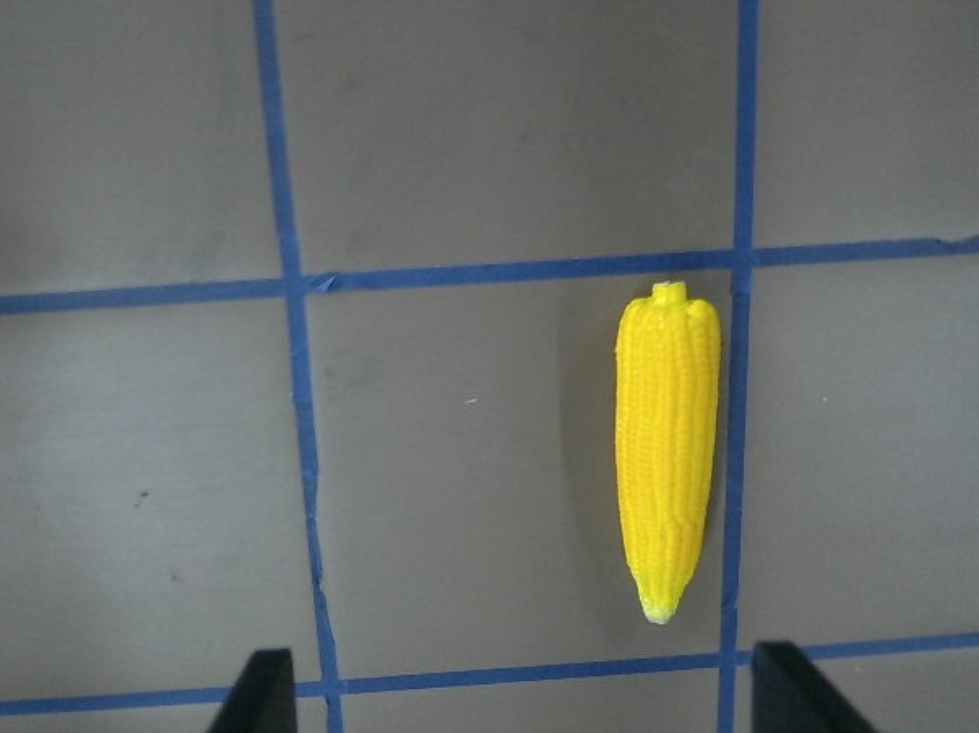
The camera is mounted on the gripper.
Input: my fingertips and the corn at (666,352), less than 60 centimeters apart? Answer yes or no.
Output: Yes.
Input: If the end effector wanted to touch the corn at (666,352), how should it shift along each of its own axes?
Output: Right by 8.3 centimeters, up by 5.5 centimeters and forward by 20.6 centimeters.
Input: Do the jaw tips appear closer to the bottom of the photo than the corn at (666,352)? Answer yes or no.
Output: Yes.
